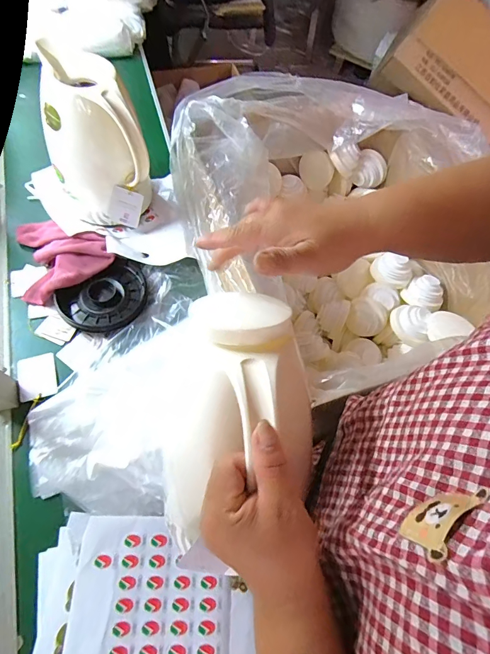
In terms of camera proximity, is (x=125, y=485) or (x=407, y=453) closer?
(x=407, y=453)

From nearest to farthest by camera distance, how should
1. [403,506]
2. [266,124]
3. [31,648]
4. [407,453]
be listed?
[403,506] → [407,453] → [31,648] → [266,124]

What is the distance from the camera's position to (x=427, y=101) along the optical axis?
1698 millimetres

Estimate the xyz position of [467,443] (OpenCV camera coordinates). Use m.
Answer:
(0.128, 0.067, 0.209)

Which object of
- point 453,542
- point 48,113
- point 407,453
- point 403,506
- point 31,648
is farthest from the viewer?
point 48,113

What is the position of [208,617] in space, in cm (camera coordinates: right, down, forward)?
(-4.3, 34.8, 43.6)

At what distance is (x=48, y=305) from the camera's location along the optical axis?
60.1 centimetres

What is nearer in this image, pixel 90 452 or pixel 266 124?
pixel 90 452

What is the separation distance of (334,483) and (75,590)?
1.158ft

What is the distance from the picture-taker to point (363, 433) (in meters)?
0.33

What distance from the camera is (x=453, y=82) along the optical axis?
1.51 meters

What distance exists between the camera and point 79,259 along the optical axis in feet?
1.99

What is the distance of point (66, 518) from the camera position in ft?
1.55

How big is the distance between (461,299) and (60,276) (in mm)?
761

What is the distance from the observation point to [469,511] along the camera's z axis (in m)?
0.18

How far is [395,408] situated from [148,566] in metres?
0.37

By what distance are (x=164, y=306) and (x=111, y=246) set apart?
14.0 cm

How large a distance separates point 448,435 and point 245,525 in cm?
13.6

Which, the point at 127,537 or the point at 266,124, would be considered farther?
the point at 266,124

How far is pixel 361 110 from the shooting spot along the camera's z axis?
0.74 m

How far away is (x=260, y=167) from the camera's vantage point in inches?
25.49

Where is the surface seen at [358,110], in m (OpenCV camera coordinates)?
(0.231, -0.441, 0.741)

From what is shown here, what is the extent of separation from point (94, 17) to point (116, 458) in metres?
1.08
